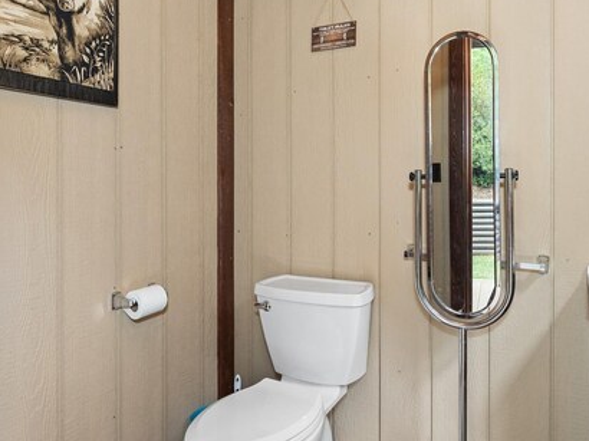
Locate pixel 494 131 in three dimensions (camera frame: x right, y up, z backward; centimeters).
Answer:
(67, 30, -149)

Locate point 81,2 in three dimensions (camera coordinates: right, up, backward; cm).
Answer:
(-65, 67, -147)

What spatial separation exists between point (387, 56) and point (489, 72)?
0.39 metres

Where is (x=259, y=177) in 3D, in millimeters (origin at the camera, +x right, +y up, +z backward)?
(-144, 190, -2036)

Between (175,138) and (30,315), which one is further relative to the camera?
(175,138)

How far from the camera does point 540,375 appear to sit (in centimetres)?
150

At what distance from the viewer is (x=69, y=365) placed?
1.54 metres

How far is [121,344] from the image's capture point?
1.69 meters

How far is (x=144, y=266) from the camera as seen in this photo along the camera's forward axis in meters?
1.75

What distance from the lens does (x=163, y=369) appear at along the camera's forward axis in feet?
6.06

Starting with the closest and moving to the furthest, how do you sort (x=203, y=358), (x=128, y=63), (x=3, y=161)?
(x=3, y=161), (x=128, y=63), (x=203, y=358)

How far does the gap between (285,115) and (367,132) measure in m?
0.38

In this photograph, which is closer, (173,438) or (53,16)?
(53,16)

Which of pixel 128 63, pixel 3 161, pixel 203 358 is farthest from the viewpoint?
pixel 203 358

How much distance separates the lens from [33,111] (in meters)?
1.40

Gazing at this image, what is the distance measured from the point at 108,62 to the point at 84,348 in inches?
35.8

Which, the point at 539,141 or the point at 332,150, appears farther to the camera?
the point at 332,150

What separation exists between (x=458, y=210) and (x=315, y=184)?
23.3 inches

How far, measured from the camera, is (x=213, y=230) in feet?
6.71

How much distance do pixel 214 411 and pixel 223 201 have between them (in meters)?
0.86

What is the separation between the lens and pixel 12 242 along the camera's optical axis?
137 centimetres

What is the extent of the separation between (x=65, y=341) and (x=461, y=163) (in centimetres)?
137

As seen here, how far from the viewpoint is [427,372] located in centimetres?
170
